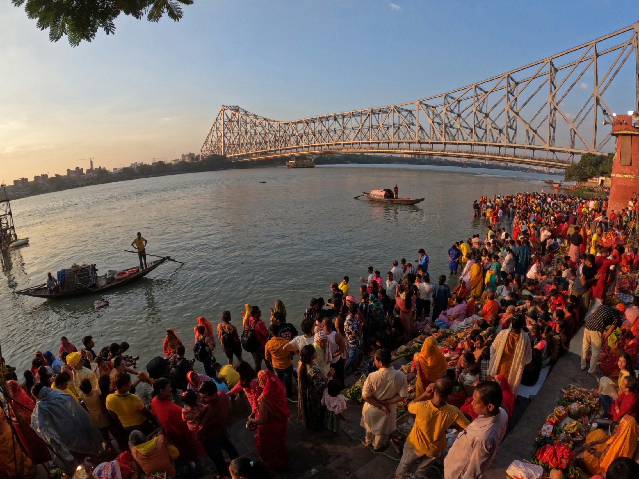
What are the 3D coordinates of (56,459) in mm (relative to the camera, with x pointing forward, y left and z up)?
(4387, 3194, -2678)

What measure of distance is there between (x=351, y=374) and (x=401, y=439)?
2.03 m

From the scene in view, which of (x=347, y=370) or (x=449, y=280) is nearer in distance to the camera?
(x=347, y=370)

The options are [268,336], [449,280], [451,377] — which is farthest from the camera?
[449,280]

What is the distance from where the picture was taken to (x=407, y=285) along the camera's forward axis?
7.12 metres

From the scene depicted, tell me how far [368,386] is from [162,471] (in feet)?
7.24

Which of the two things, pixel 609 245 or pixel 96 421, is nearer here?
pixel 96 421

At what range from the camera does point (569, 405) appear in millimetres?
4311

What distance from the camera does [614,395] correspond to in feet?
13.9

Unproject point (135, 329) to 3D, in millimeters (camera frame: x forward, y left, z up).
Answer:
(11093, 5693, -2789)

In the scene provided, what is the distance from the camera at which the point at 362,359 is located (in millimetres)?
6216

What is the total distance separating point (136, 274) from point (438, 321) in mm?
12528

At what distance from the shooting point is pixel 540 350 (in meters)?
5.03

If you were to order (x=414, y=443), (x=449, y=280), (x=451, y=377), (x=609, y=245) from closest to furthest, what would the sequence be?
(x=414, y=443) → (x=451, y=377) → (x=609, y=245) → (x=449, y=280)

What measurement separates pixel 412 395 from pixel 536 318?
2925 mm

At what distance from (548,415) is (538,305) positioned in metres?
2.61

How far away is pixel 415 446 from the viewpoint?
3133 millimetres

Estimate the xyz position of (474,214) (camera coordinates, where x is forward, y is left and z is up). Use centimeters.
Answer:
(2526, -1136, 181)

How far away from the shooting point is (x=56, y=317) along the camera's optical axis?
41.9ft

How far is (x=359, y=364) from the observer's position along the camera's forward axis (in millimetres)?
6183

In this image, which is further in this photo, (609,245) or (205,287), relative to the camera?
(205,287)

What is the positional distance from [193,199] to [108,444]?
46241 millimetres

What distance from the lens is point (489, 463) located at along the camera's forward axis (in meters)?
2.77
